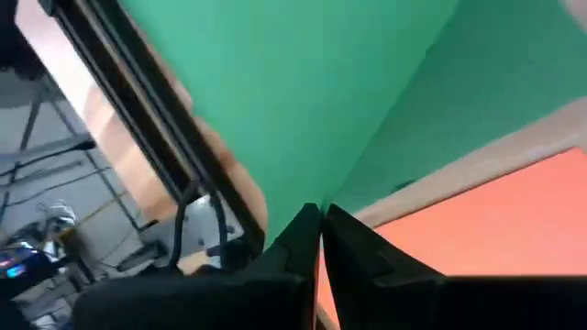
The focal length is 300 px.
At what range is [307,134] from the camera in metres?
0.233

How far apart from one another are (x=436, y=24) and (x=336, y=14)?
61 millimetres

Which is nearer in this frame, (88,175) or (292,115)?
(292,115)

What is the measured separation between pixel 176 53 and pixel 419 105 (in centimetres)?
21.8

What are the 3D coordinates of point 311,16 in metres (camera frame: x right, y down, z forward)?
(0.010, -0.101, 0.197)

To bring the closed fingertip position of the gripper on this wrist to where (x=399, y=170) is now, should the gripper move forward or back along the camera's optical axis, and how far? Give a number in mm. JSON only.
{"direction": "forward", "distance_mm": 97}

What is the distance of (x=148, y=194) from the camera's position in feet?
1.263

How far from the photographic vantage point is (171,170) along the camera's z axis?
31.6cm

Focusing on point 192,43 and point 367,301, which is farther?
point 192,43

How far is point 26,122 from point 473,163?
2658 mm

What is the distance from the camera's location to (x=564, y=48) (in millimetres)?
141

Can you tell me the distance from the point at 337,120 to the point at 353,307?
0.163 metres

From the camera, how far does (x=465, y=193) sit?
0.620ft

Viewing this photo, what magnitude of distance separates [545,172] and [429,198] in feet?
0.210

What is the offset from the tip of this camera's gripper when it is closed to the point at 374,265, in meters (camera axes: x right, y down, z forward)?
(0.006, 0.001, -0.047)

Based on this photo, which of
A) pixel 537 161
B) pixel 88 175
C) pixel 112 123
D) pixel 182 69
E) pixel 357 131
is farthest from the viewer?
pixel 88 175

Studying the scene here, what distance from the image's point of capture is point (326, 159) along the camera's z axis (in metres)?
0.233

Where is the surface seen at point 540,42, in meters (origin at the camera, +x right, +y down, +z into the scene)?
(0.120, -0.062, 0.144)

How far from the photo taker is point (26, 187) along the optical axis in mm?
2055

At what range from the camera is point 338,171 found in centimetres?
23.2

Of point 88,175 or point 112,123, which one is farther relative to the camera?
point 88,175

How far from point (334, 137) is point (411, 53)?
77 mm

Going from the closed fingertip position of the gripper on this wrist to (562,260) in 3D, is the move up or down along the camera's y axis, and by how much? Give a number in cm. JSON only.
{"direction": "down", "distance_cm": 3.6}

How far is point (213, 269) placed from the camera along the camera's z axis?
289 mm

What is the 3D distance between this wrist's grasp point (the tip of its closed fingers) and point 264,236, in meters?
0.200

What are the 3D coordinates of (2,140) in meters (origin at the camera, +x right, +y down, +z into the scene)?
(-2.101, -0.193, 2.105)

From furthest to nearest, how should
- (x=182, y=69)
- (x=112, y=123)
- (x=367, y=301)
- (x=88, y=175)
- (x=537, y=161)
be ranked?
1. (x=88, y=175)
2. (x=112, y=123)
3. (x=182, y=69)
4. (x=537, y=161)
5. (x=367, y=301)
